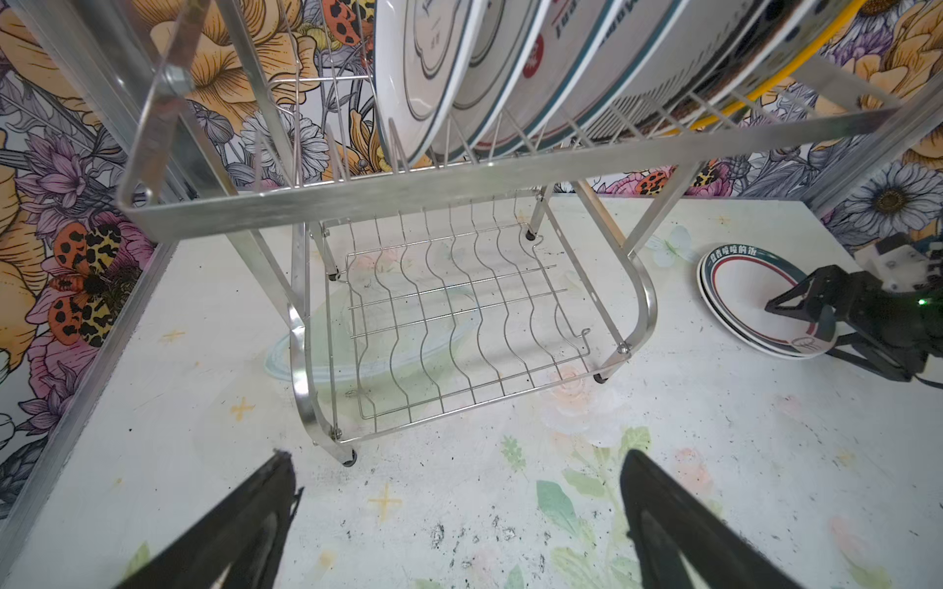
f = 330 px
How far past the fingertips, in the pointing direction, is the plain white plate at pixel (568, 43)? Close to 0.09 m.
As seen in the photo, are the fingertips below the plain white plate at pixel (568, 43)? Yes.
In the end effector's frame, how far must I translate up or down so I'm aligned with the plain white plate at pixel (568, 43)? Go 0.11 m up.
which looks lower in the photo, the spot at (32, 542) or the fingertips The spot at (32, 542) is lower in the photo.
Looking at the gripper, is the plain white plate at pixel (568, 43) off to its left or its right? My answer: right.
